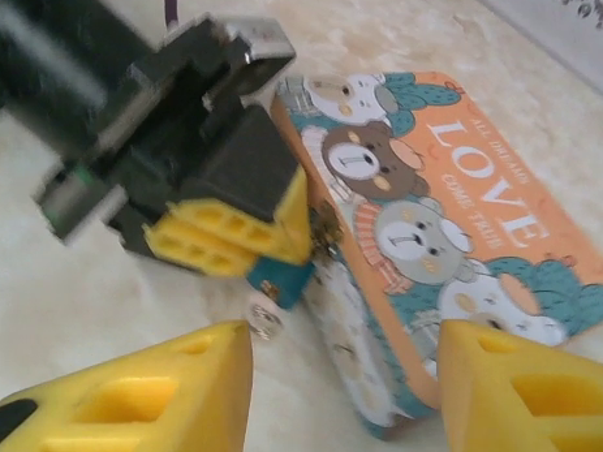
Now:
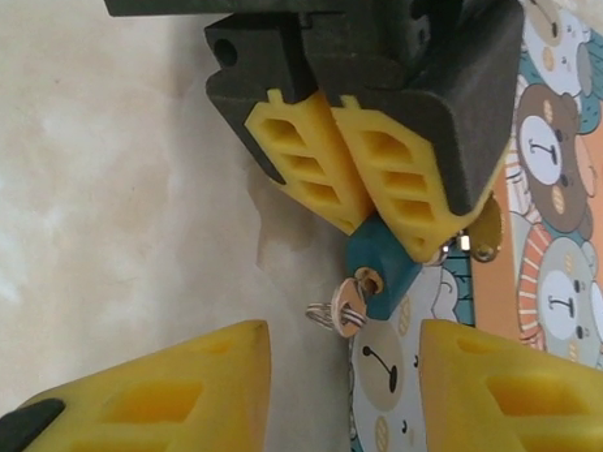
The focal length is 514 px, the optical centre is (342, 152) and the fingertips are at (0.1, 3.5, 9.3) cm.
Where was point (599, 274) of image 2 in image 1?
[447, 212]
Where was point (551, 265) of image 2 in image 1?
[386, 221]
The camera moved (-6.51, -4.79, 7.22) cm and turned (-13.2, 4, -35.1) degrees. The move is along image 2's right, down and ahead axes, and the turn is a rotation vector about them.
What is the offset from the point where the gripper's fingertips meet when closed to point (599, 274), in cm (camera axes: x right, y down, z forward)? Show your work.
Match in image 1: (447, 212)
Lens distortion: small
Without the rotation = (447, 212) rotated by (13.2, -4, 35.1) degrees = (394, 138)
Shift in x = 394 - 599 = -205 px
Pixels from centre = 394 - 342 = 52 px
Depth = (focal length * move right - pixels from centre * move ahead) / shift = (514 * (-6.51) - 52 * 7.22) / (-205) = (-3346.14 - 375.44) / (-205) = -3721.58 / (-205) = 18.2 cm
Right of the camera = (x - centre x) * depth / focal length = (599 - 342) * 18.2 / 514 = 9.1 cm
Down from the camera = (y - centre y) * depth / focal length = (274 - 152) * 18.2 / 514 = 4.3 cm
From the fingertips = (right, down, depth) - fingertips = (9.1, 4.3, 18.2) - (0.1, 3.5, 9.3) = (9.0, 0.8, 8.9) cm
Between the fingers? no
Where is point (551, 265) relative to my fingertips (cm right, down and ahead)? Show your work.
Match in image 1: (386, 221)
Lens distortion: small
Without the rotation = (386, 221) rotated by (13.2, -4, 35.1) degrees = (340, 111)
Shift in x = 340 - 551 = -211 px
Pixels from centre = 340 - 342 = -2 px
Depth = (focal length * move right - pixels from centre * move ahead) / shift = (514 * (-6.51) - (-2) * 7.22) / (-211) = (-3346.14 - (-14.44)) / (-211) = -3331.7 / (-211) = 15.8 cm
Right of the camera = (x - centre x) * depth / focal length = (551 - 342) * 15.8 / 514 = 6.4 cm
Down from the camera = (y - centre y) * depth / focal length = (265 - 152) * 15.8 / 514 = 3.5 cm
From the fingertips = (right, down, depth) - fingertips = (6.4, 3.5, 15.8) - (0.1, 3.5, 9.3) = (6.3, 0.0, 6.5) cm
Between the fingers? no
